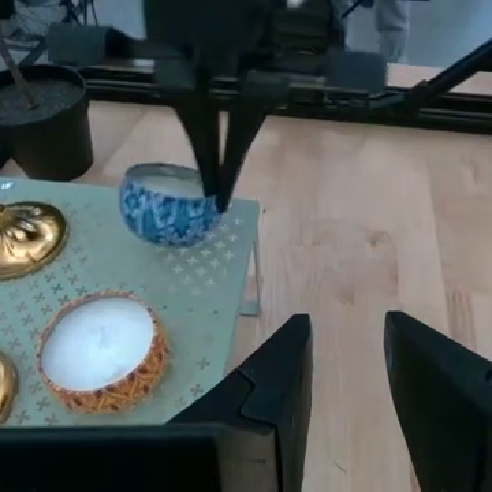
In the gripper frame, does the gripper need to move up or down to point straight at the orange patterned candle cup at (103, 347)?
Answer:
Down
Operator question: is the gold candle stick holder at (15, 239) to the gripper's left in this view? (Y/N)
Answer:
Y
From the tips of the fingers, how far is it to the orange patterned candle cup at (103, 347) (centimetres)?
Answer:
16.0 centimetres
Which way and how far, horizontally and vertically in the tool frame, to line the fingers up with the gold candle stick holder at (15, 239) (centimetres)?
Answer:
Left by 19.7 centimetres, down by 3.6 centimetres
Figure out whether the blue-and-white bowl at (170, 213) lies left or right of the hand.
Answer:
Left
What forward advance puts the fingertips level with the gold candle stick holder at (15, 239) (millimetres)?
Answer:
173 millimetres
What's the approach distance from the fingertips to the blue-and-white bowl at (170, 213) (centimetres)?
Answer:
14.8 centimetres
